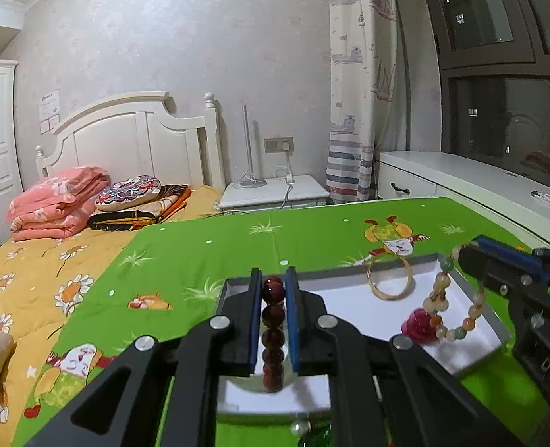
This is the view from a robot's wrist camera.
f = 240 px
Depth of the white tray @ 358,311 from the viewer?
roughly 25.5 centimeters
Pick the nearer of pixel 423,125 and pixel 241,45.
pixel 423,125
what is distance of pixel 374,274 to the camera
roughly 29.2 centimeters
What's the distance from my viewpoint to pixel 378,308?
roughly 25.3 centimeters
